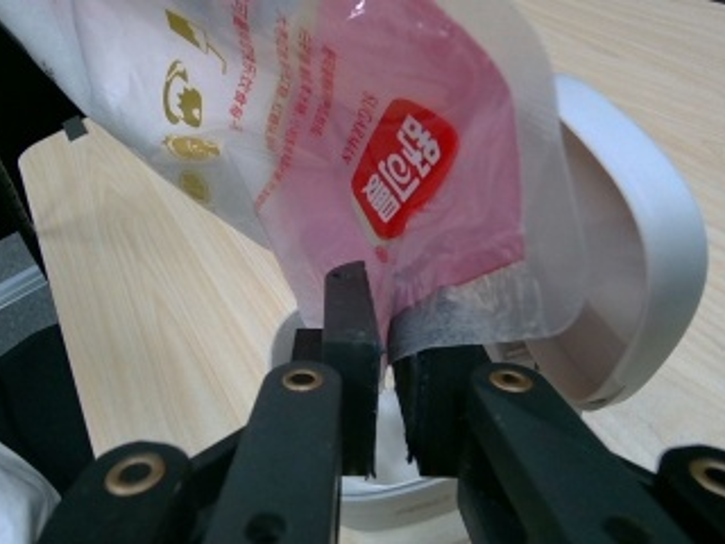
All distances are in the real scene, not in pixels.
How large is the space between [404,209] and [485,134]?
0.83 inches

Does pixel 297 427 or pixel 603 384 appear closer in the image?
pixel 297 427

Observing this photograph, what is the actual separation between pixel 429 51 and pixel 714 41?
448 mm

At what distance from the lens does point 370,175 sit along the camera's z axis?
3.88 inches

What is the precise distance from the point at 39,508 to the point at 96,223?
218 mm

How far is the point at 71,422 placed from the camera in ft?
1.23

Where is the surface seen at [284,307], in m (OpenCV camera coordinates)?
(-0.050, 0.022, 0.312)

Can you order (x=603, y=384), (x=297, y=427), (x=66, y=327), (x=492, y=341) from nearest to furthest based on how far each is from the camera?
(x=297, y=427) → (x=492, y=341) → (x=603, y=384) → (x=66, y=327)

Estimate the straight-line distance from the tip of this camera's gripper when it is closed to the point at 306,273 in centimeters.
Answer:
2.9

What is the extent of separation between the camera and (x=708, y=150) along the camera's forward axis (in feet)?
1.10

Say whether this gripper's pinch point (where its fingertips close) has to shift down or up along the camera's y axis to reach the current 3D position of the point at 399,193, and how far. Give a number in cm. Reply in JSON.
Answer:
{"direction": "up", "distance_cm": 2.3}

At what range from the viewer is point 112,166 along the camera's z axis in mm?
450

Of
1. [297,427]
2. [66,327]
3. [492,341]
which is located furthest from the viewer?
[66,327]

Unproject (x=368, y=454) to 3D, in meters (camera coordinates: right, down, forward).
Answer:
(0.001, 0.031, 0.083)

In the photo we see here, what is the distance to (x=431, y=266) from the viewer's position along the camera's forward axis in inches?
3.56

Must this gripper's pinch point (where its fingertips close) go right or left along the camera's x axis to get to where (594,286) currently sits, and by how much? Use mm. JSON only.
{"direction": "right", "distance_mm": 48}

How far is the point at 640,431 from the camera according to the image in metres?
0.23

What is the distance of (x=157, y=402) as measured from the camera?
0.28 metres

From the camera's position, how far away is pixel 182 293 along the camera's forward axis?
0.33 m

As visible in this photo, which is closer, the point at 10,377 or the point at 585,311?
the point at 585,311

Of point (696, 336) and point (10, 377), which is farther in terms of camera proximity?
point (10, 377)

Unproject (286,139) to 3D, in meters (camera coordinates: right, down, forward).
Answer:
(-0.019, -0.033, 0.123)

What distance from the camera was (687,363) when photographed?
0.25m

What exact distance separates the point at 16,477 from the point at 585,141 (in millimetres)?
393

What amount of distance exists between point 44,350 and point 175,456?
450mm

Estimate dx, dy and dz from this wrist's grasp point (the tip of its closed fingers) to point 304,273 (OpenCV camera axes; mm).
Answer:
(-19, -8, 22)
